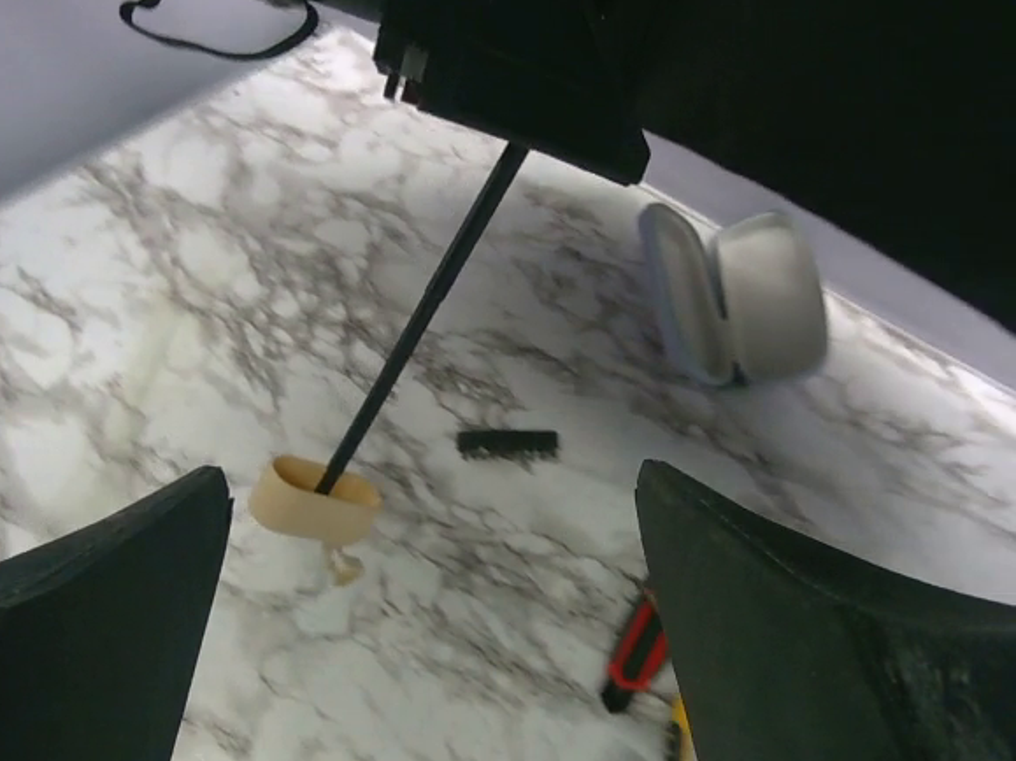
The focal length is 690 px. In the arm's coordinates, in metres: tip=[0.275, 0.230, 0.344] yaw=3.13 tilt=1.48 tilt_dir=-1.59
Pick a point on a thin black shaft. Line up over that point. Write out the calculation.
Thin black shaft: at (339, 463)
Spot straight below the gripper: (425, 731)
Offset right in the image ≈ -0.039 m
Offset up in the image ≈ 0.076 m
Image right, in the arm's axes = (cos(yaw), sin(yaw)) = (cos(3.13), sin(3.13)) = (-1.000, 0.012)
Image up, in the arm's axes = (-sin(yaw), cos(yaw)) = (-0.012, -1.000)
Move = offset right * image right + offset up * image up = -0.039 * (-1.000, 0.012) + 0.076 * (-0.012, -1.000) = (0.038, -0.076) m
New position = tip + move = (0.275, 0.230) + (0.038, -0.076) = (0.313, 0.154) m
Length of the move = sqrt(0.038^2 + (-0.076)^2) = 0.085 m
Already lined up (within 0.02 m)? 0.085 >= 0.02, so no
